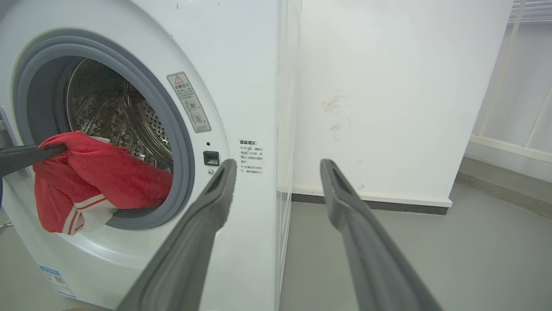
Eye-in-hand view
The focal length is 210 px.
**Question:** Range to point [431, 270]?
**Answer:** 686 mm

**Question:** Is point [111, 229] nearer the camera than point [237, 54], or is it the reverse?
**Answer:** point [237, 54]

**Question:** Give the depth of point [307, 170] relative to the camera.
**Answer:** 961 mm

